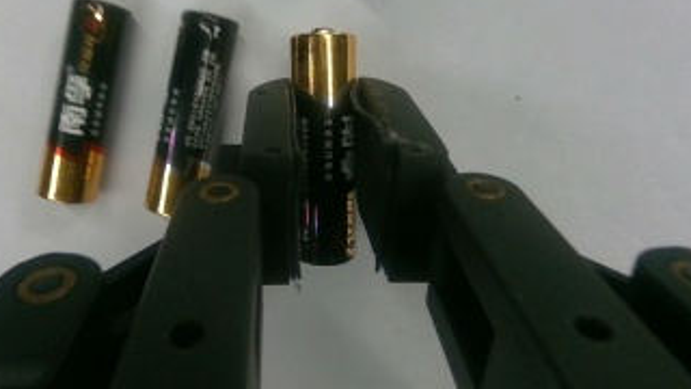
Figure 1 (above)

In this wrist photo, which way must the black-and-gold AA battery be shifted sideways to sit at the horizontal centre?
right
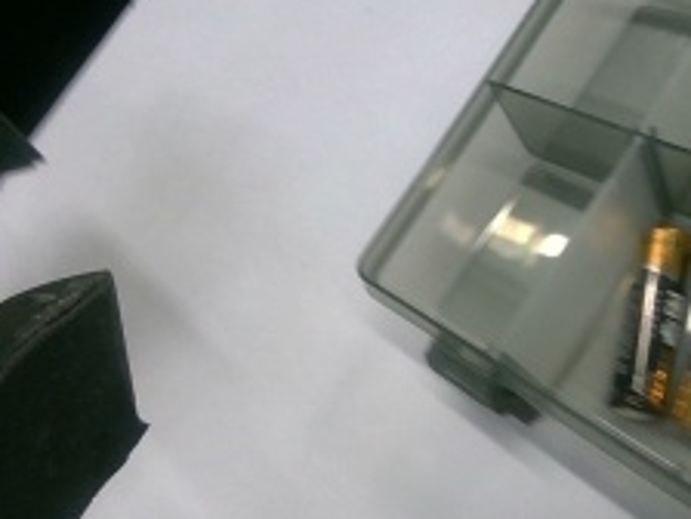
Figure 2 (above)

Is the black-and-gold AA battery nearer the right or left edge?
right
